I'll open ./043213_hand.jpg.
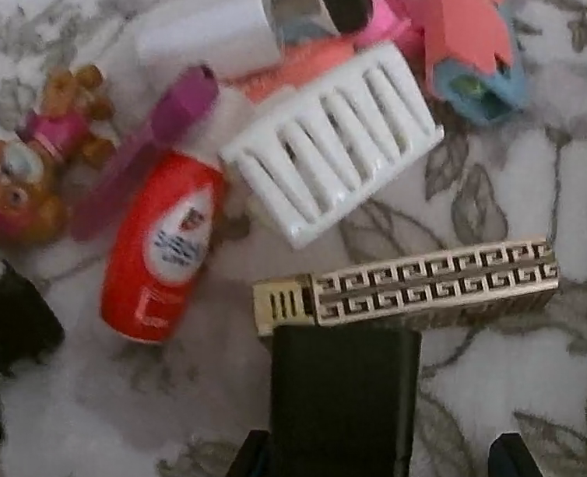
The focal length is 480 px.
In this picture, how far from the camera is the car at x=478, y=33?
Looks like 5.4 in.
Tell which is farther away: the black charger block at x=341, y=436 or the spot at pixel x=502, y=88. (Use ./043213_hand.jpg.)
Looks like the spot at pixel x=502, y=88.
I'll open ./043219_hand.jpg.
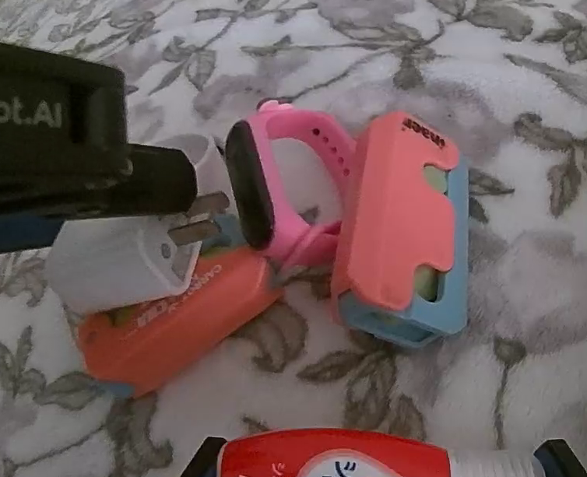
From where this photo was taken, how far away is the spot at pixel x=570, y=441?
4.2 in, roughly.
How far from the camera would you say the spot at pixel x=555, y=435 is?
It's roughly 4.3 in from the lens.
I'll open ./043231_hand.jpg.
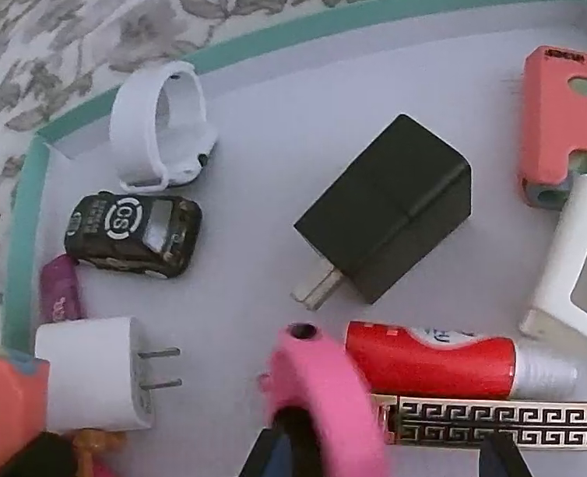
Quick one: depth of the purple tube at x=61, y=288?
The depth is 8.1 in.
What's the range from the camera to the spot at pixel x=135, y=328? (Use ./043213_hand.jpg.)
5.0 in or so.
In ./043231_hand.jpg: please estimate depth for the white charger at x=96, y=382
The depth is 6.1 in.
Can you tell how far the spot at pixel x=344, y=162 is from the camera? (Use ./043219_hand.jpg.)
Roughly 6.8 in from the viewpoint.
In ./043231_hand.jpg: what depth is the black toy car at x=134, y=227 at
Around 7.0 in.
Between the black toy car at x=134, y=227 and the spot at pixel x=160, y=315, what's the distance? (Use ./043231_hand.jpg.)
About 1.5 in, straight-line.
